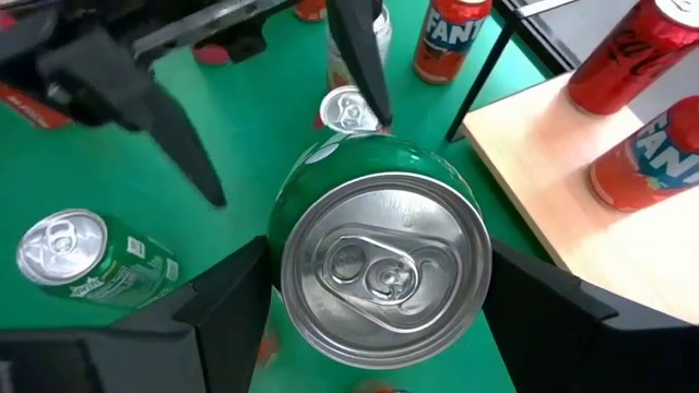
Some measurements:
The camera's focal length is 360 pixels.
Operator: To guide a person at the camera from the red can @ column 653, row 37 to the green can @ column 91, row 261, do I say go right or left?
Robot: left
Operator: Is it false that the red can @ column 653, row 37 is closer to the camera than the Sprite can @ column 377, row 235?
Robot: yes
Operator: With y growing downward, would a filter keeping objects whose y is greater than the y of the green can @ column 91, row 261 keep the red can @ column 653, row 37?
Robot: no
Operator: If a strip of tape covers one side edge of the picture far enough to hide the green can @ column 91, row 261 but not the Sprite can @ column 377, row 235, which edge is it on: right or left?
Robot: left
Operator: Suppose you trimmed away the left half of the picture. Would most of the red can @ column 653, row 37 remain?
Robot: yes
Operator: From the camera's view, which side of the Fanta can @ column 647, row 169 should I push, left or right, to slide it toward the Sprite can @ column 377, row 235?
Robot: right
